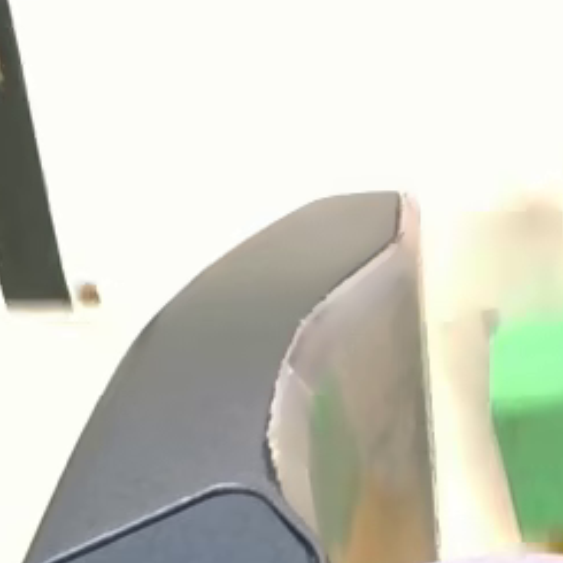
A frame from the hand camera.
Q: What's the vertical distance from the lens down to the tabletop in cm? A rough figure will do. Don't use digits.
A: twenty-two centimetres
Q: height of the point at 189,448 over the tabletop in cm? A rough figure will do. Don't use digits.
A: fifteen centimetres
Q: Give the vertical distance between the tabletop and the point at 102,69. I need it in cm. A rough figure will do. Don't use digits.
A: zero centimetres
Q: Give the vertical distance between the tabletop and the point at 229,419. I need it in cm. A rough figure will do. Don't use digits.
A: fifteen centimetres
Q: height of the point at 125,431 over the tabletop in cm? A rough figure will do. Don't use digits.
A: fifteen centimetres
